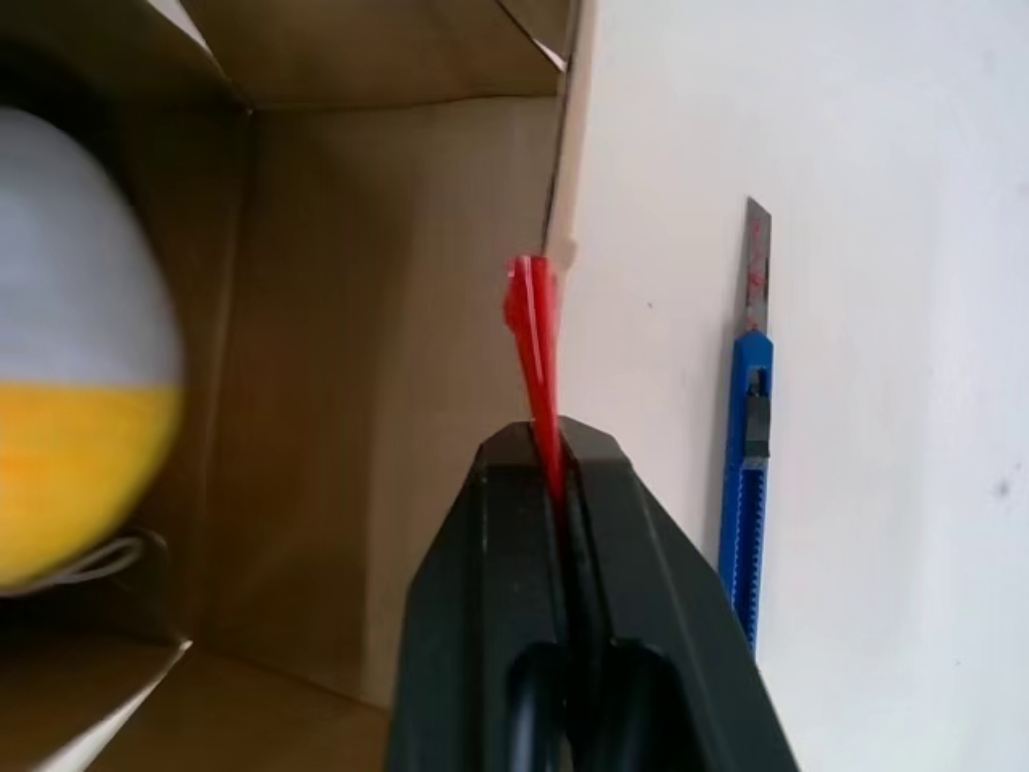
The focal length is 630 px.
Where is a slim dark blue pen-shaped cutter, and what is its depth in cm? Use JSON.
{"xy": [745, 486], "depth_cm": 19.2}
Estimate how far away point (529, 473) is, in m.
0.072
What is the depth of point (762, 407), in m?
0.192
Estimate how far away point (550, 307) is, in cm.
7.9
